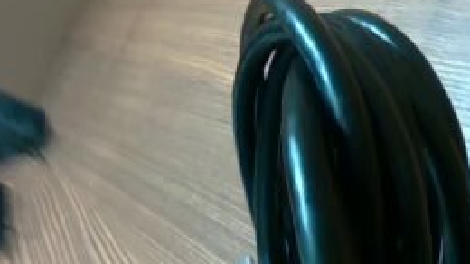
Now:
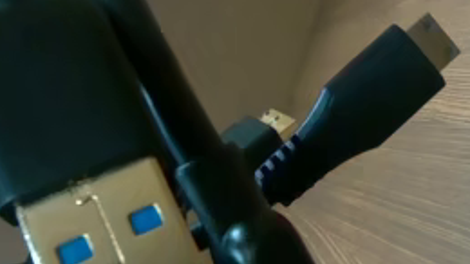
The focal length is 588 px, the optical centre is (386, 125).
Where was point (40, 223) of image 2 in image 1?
moved
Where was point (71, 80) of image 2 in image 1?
moved
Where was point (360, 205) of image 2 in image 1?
[112, 158]
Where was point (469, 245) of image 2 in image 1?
[205, 208]
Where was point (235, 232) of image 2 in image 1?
moved
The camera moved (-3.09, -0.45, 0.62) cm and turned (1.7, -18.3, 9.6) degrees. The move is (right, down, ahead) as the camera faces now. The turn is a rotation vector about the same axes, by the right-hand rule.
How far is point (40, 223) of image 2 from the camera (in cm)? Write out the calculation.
Same point in image 1: it moved, so can't triangulate
Depth ≈ 7.1 cm
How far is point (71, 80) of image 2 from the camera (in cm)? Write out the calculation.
Same point in image 1: it moved, so can't triangulate
Depth ≈ 7.7 cm
